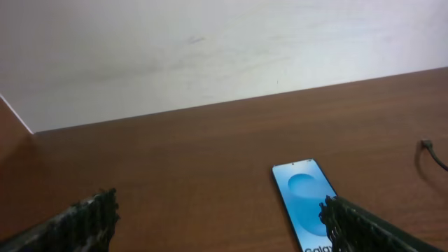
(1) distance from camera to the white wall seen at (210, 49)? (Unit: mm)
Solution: 542 millimetres from the camera.
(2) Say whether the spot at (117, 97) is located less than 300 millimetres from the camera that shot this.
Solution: No.
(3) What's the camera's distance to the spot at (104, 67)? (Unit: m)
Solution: It's about 0.555 metres away.
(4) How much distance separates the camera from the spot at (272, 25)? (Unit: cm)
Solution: I'd estimate 51.7 centimetres.
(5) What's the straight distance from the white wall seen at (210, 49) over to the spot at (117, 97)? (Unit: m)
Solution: It's about 0.281 metres.
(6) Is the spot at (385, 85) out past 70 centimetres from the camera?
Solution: No.
